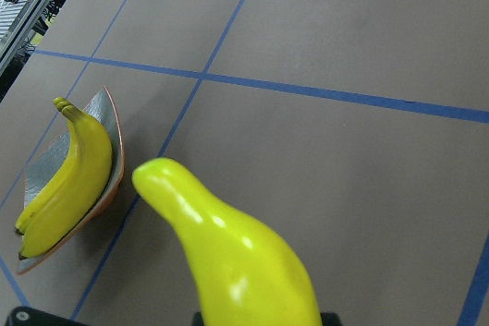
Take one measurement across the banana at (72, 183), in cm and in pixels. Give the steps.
Actual size ~ 16.7 cm
Edges: (55, 243), (92, 116)
Apparent size = sqrt((92 - 55)**2 + (243 - 116)**2) = 132 px
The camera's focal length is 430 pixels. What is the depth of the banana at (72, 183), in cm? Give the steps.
Depth = focal length * actual size / apparent size = 430 * 16.7 / 132 = 54.4 cm
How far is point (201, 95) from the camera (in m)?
0.585
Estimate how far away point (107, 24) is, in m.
0.945
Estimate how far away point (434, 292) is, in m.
0.295
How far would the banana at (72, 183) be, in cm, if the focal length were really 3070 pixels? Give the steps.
Depth = focal length * actual size / apparent size = 3070 * 16.7 / 132 = 388.4 cm
